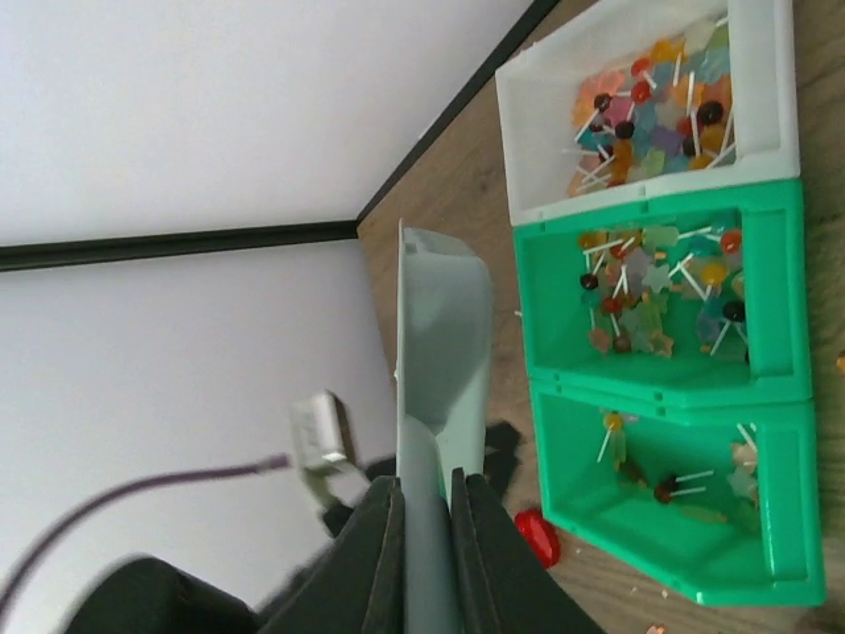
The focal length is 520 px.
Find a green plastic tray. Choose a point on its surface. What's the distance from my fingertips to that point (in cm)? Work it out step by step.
Where the fingertips would meet: pixel (428, 503), depth ≈ 9.5 cm
Green plastic tray: pixel (755, 558), depth ≈ 31.7 cm
Ahead = object depth - fingertip depth = 31.7 - 9.5 = 22.2 cm
Right of the fingertips ≈ 20.8 cm
Down from the fingertips ≈ 11.6 cm
Straight-line distance = √(ahead² + right² + down²) = √(22.2² + 20.8² + 11.6²) = 32.6 cm
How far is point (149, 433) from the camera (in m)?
0.762
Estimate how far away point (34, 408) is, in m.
0.709
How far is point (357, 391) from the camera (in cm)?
91.2
